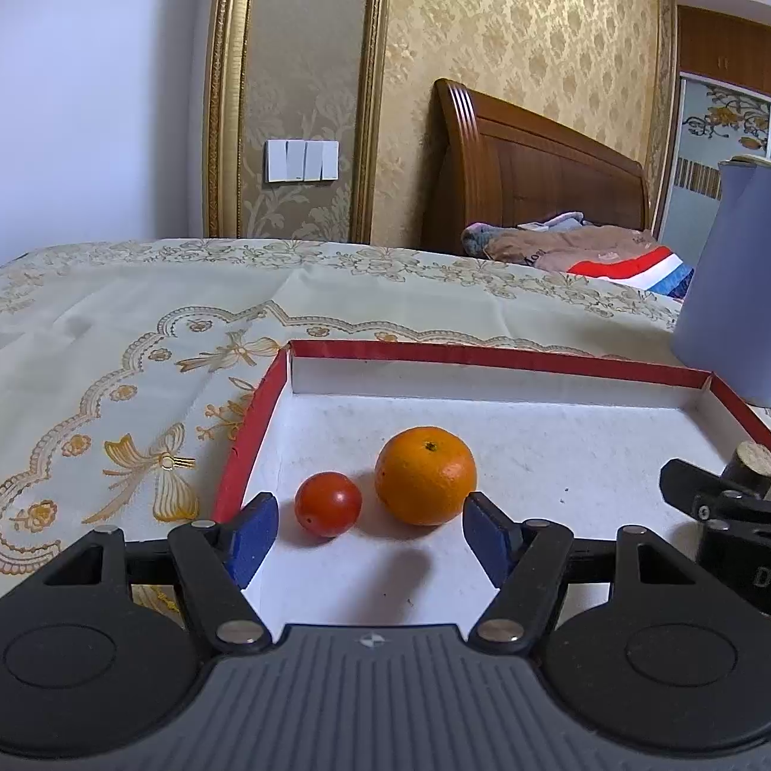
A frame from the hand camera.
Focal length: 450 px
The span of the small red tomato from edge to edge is 2.7 cm.
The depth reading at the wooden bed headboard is 129.3 cm.
